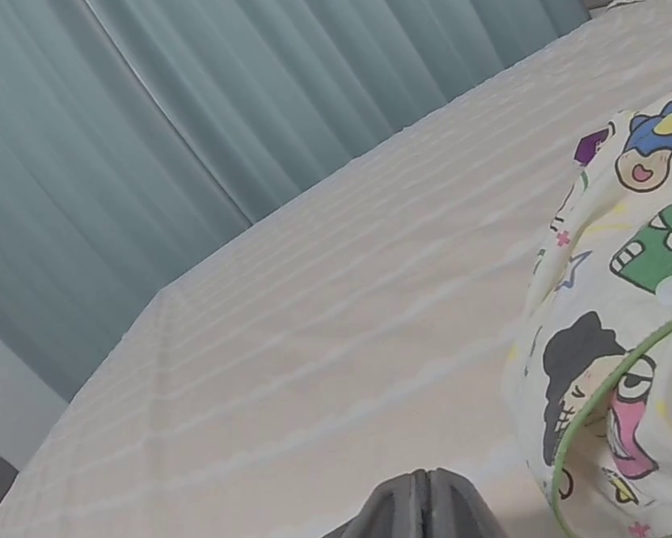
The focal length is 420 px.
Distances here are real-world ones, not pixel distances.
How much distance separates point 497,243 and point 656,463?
23.9 centimetres

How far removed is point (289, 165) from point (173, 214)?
19.67 inches

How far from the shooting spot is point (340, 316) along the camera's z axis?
1.287 ft

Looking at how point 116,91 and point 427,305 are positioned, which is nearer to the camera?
point 427,305

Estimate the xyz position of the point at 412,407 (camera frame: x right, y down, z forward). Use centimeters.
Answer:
(4.4, 8.2, 23.7)

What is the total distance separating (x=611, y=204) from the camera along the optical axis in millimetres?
154

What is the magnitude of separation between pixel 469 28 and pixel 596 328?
130.1 cm

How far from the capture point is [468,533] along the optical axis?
0.066 metres

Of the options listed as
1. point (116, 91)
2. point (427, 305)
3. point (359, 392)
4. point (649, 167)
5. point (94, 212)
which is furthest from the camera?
point (94, 212)

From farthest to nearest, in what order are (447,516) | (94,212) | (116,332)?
(116,332), (94,212), (447,516)

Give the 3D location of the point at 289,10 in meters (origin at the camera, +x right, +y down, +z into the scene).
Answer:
(-0.164, -0.787, 1.171)

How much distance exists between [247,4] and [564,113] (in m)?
1.131

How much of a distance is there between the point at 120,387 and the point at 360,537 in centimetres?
76.9

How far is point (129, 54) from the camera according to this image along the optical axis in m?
1.278

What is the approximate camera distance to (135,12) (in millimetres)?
1216

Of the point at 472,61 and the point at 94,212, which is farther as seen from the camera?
the point at 94,212

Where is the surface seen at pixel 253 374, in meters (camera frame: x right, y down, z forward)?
(-0.082, 0.103, 0.409)

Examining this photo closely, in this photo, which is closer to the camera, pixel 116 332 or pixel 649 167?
pixel 649 167

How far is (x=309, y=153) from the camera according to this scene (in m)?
1.360

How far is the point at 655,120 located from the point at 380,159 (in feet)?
2.388

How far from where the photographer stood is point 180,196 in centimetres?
150.4

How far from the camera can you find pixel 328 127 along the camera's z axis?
4.318 ft

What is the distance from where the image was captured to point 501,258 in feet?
0.949
